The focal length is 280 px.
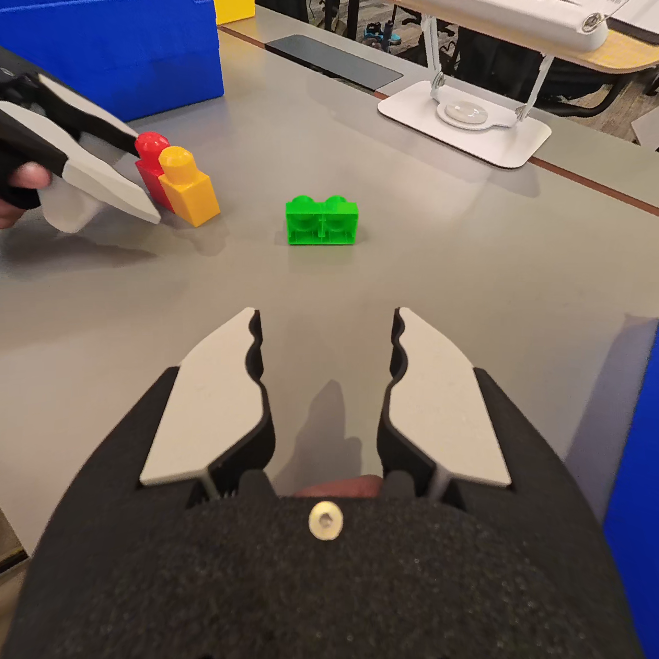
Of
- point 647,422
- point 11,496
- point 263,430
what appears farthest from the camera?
point 647,422

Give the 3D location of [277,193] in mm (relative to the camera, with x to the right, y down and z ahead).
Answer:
(-56, -148, 301)

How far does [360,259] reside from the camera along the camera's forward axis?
26.0cm

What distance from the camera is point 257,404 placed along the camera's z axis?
0.251 ft

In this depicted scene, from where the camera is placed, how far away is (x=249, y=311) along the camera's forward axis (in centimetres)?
11.9

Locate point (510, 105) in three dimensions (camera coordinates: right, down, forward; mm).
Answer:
(298, -368, 454)

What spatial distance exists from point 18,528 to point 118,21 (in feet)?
1.468

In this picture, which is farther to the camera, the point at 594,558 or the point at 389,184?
the point at 389,184

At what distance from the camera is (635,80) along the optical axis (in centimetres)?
269.1

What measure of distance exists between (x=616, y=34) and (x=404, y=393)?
15.12 inches

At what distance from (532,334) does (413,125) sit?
33.7cm

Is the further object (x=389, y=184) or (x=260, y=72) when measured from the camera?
(x=260, y=72)

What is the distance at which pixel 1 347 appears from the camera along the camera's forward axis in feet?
0.634

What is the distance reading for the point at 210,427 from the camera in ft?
0.229

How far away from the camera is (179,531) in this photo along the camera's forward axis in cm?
4.8

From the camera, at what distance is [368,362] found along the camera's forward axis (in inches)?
8.16

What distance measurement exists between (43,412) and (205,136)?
1.128 ft

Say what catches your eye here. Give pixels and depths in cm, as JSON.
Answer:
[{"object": "dark flat panel", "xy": [331, 62], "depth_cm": 49.5}, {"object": "white stand", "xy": [463, 121], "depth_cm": 39.3}, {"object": "blue bin", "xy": [117, 53], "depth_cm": 30.1}, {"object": "two-stud green block", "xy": [321, 221], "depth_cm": 24.5}, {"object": "grey table", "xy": [356, 278], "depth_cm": 24.8}, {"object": "yellow box", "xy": [235, 10], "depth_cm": 55.9}]
